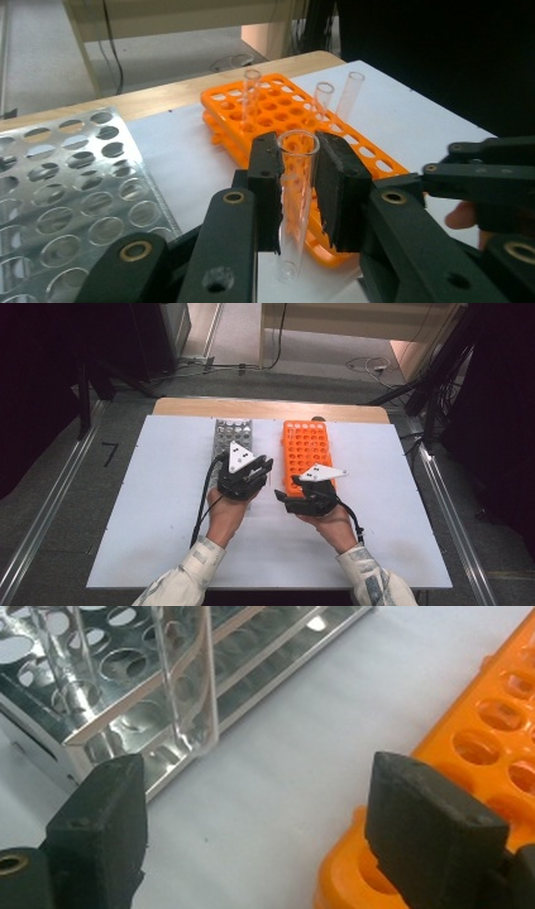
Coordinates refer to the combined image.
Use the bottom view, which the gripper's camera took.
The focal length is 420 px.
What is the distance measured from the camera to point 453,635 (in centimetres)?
29.7

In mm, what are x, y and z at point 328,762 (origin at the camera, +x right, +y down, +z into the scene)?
(32, 3, 229)

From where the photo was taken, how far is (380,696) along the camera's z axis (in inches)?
10.26

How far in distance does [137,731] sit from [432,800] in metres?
0.134

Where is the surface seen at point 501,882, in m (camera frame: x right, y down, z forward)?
(0.040, 0.021, 0.073)

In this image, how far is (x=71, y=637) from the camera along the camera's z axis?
135mm

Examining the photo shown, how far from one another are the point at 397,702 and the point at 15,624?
207 millimetres

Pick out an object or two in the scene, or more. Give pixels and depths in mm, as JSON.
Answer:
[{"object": "metal rack", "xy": [139, 664], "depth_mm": 166}]

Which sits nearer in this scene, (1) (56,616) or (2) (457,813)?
(2) (457,813)

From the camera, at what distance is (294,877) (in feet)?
0.614

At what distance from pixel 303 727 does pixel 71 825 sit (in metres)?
0.186

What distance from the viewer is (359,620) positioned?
1.011ft

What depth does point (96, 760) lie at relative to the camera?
6.46 inches

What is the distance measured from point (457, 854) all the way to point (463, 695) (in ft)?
0.460

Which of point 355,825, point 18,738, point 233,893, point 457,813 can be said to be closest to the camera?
point 457,813

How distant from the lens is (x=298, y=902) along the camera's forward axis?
0.180 m

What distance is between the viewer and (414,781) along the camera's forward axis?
3.45 inches
